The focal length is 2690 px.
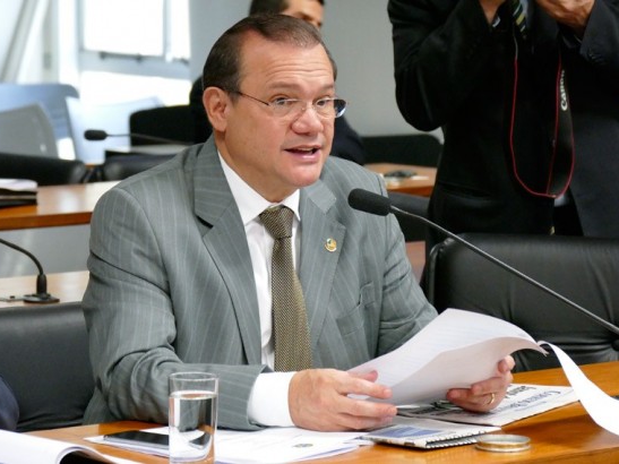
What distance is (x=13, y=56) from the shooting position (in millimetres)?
23453

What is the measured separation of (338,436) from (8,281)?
3310mm

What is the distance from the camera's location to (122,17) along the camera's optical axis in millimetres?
22812

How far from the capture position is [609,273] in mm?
5520

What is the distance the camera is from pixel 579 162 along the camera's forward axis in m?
6.23

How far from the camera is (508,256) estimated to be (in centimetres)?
548

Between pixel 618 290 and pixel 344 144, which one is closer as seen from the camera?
pixel 618 290

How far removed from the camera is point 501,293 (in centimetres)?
550

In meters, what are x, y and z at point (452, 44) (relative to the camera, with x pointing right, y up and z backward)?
(0.32, 0.42, -5.98)

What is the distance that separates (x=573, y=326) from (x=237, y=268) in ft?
3.46

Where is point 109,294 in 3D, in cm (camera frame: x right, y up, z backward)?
(-33, -10, -448)

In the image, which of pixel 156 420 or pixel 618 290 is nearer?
pixel 156 420

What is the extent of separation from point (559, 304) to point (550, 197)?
681 millimetres

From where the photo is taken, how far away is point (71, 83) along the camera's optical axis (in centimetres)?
2334

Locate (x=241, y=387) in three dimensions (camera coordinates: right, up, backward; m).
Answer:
(-0.10, -0.24, -4.13)

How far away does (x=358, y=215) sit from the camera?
514 cm

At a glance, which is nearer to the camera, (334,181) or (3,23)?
(334,181)

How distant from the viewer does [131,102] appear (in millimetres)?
18125

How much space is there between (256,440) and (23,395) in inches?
52.5

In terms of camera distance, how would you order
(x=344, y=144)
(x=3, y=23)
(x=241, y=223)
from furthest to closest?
1. (x=3, y=23)
2. (x=344, y=144)
3. (x=241, y=223)

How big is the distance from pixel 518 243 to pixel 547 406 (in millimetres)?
1314

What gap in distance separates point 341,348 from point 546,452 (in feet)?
4.00

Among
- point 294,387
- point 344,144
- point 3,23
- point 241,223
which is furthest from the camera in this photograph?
point 3,23
